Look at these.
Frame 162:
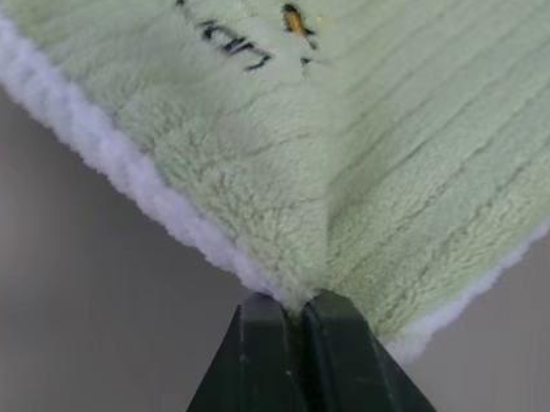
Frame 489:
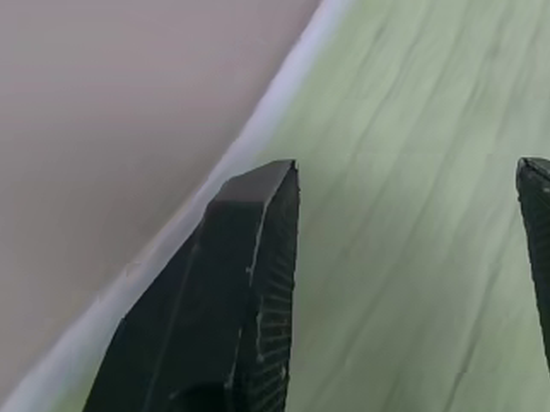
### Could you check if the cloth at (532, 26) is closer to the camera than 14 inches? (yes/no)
yes

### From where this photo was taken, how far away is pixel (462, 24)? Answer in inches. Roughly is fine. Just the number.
7

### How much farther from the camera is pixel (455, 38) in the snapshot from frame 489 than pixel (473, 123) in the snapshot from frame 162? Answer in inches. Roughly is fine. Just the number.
2

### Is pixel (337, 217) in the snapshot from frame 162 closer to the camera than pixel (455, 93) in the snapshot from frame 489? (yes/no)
yes

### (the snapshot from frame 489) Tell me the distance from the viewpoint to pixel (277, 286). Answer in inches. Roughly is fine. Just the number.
3

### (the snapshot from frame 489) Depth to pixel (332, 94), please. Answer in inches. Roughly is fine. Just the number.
7

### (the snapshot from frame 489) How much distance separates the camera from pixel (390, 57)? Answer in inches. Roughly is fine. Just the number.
7

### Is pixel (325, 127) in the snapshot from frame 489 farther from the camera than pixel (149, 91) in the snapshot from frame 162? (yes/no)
yes

